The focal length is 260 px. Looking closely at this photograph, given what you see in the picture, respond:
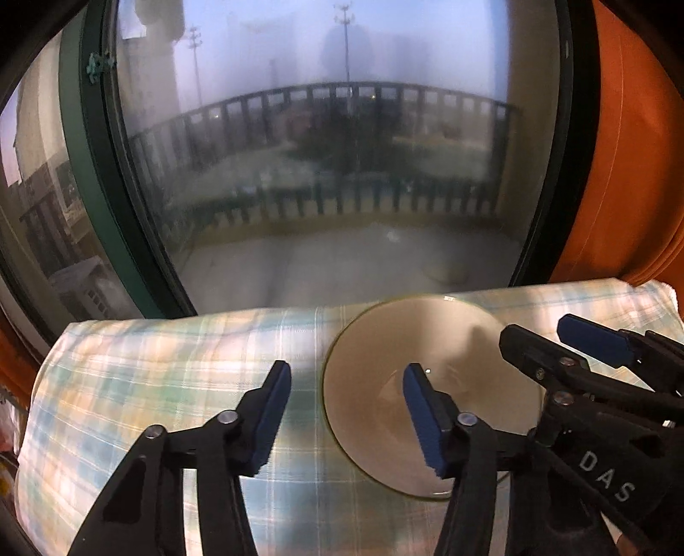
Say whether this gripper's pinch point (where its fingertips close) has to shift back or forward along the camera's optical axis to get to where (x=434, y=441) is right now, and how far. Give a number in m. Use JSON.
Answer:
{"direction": "back", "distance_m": 0.059}

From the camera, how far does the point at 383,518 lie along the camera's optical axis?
0.124m

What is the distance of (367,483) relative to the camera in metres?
0.143

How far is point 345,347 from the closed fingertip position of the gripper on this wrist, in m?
0.017

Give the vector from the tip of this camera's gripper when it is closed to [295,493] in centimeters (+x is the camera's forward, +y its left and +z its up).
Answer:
(0.7, 3.3, -9.4)

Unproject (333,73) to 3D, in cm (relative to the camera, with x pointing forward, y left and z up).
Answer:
(24.2, 1.5, 28.4)

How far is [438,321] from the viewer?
0.163 meters

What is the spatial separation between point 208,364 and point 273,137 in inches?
11.54

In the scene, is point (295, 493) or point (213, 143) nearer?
point (295, 493)

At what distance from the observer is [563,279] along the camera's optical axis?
0.966 ft

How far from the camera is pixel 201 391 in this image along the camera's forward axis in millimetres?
190

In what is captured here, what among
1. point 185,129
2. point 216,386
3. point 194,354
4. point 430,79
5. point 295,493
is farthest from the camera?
point 185,129

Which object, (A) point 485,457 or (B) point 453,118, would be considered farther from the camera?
(B) point 453,118

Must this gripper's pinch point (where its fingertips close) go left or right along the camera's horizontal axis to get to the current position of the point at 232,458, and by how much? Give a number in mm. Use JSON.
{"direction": "left", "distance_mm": 32}

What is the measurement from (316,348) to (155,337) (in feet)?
0.594

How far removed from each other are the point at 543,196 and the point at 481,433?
1.529 feet

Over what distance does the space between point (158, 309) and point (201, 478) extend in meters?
0.477

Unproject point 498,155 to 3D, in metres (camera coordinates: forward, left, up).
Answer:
(0.317, -0.241, 0.227)

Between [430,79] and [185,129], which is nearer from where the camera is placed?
[430,79]

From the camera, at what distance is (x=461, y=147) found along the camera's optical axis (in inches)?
12.42

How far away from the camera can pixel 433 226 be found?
0.412m

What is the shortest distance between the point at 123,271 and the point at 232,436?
0.452 m

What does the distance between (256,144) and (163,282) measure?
0.308 m

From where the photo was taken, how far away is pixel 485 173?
34.2 cm

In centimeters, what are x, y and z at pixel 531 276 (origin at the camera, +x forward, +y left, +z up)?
(44.1, -38.2, 4.5)

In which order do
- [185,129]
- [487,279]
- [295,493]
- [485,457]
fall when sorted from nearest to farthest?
1. [485,457]
2. [295,493]
3. [185,129]
4. [487,279]

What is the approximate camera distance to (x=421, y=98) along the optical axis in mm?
266
